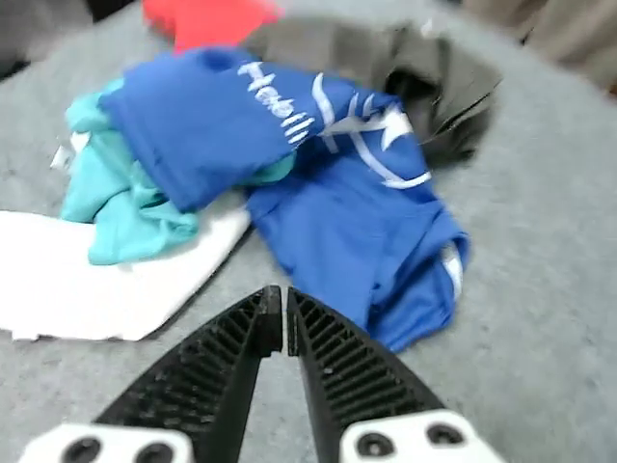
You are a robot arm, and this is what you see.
**Can you measure the white star @ (395, 125) to the blue shirt @ (336, 212)?**
Roughly 80 mm.

**For a 200 mm opening, is the blue shirt @ (336, 212) narrow enough? (Y/N)**
Y.

**How much length does the blue shirt @ (336, 212) have?**
Roughly 259 mm.

